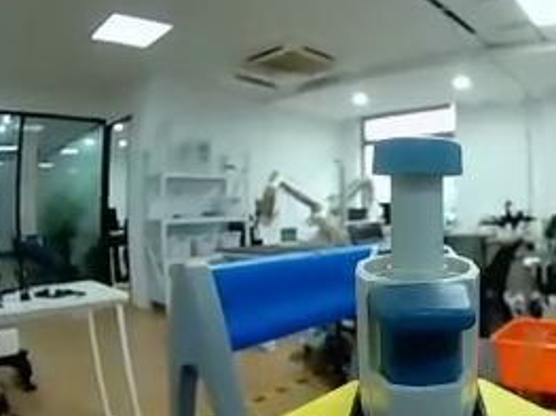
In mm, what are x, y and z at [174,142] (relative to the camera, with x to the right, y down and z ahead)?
(-1208, -728, 5017)

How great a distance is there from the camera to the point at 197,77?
16.559ft

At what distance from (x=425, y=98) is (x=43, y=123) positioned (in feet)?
16.536

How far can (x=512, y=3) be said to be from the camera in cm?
279.7

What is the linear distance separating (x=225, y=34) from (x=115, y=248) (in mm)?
3427

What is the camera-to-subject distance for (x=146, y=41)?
3.822m

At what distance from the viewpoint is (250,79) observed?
504.2cm

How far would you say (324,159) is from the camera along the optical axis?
21.546ft

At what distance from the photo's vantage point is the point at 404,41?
3.848 metres

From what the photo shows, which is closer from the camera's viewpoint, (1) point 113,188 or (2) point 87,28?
(2) point 87,28

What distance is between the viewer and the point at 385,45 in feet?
13.173

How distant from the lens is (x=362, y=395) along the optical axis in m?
0.084

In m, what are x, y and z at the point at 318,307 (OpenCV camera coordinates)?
(0.035, 0.092, 0.409)

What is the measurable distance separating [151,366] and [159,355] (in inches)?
9.24

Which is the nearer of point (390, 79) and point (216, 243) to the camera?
point (390, 79)

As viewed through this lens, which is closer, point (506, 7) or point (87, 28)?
point (506, 7)

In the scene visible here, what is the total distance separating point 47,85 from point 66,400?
13.324ft

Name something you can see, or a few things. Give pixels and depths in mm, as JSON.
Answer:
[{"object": "pipette", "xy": [417, 324], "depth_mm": 71}]
